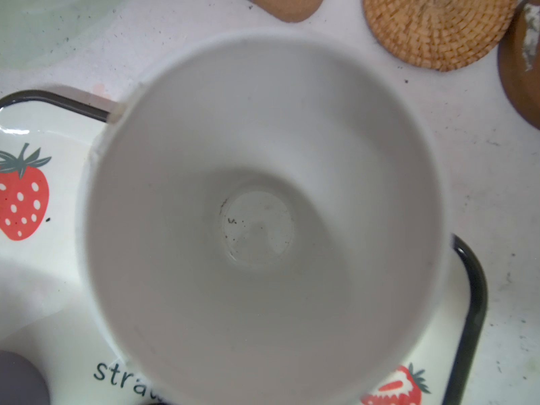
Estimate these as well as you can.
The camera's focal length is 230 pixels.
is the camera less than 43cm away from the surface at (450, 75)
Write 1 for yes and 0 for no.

1

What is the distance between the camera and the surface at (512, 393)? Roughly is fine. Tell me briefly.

Approximately 17cm.

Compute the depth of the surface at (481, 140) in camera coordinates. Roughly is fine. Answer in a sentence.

The depth is 18cm.

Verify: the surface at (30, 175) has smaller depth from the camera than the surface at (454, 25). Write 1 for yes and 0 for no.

1

